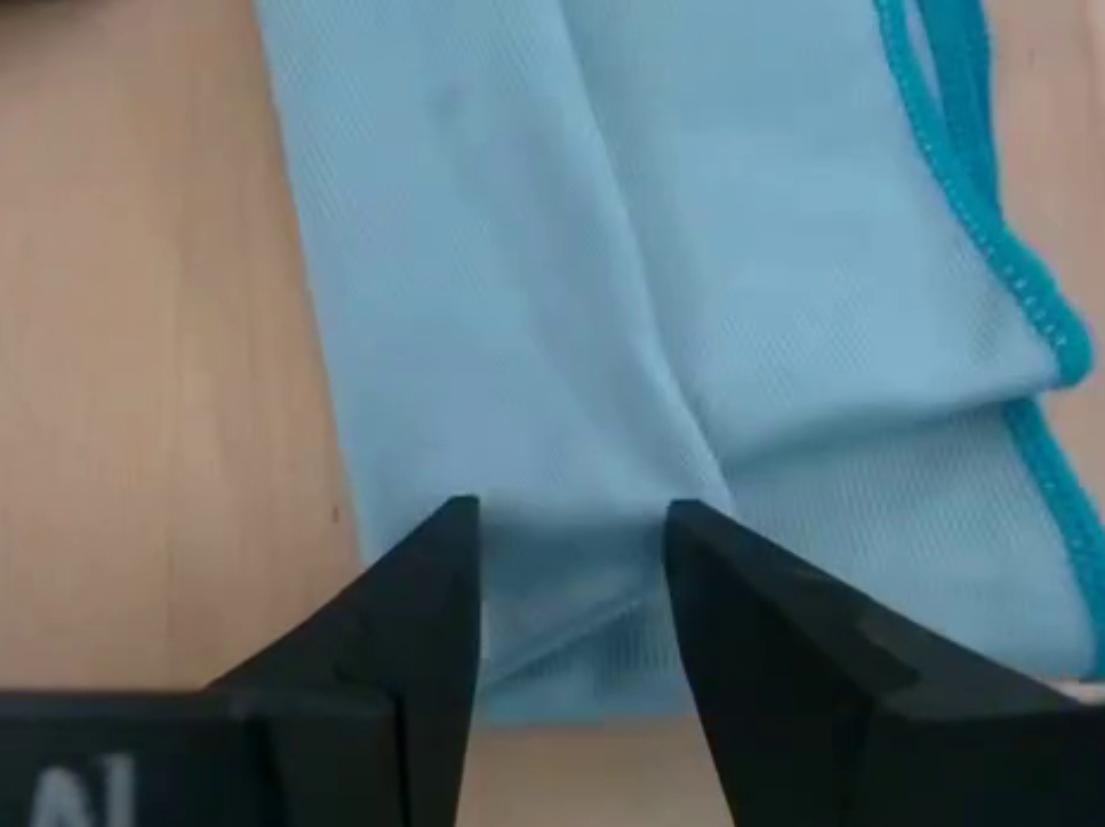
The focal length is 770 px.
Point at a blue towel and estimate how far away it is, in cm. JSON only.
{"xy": [683, 288], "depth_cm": 12.4}
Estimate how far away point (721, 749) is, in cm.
8.5
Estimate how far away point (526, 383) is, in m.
0.116
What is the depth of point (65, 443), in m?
0.117
